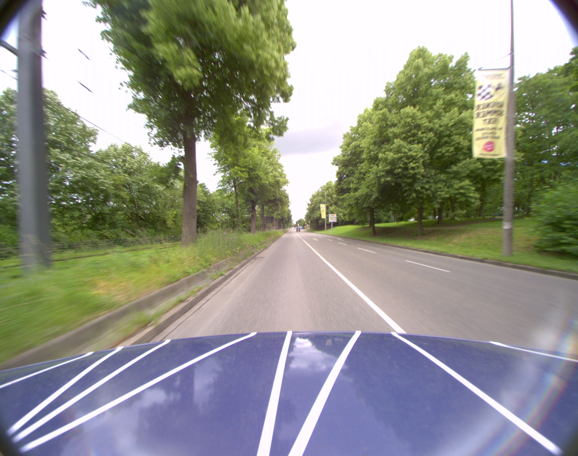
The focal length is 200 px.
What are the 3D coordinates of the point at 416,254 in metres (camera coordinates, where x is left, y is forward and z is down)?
(-7.36, 11.79, 1.40)

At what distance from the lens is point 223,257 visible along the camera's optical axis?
8240 mm

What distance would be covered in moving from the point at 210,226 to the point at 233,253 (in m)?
47.3

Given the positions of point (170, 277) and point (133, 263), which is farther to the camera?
point (133, 263)

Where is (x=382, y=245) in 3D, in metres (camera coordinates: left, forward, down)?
(-7.81, 17.21, 1.32)

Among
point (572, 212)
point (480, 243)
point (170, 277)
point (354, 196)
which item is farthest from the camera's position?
point (354, 196)

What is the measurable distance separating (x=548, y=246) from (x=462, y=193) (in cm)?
648

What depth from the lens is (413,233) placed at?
68.7ft

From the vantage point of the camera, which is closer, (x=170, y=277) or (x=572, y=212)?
(x=170, y=277)

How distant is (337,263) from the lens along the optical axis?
29.4 ft

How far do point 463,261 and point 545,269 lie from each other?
2800mm

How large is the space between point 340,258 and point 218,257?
20.0 feet

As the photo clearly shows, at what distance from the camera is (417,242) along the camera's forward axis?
15.7 m

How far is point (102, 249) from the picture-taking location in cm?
2025

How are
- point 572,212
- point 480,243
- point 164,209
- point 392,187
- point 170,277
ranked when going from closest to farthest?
point 170,277, point 572,212, point 480,243, point 392,187, point 164,209

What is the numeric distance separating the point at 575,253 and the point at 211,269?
12.3 metres

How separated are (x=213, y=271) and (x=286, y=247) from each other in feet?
36.9

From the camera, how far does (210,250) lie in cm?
750

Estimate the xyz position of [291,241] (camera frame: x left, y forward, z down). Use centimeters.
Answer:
(-15, 2359, 135)

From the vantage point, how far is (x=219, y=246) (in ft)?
28.4

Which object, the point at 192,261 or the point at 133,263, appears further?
the point at 192,261

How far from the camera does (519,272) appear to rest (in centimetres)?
711

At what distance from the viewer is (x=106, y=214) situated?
72.6 ft
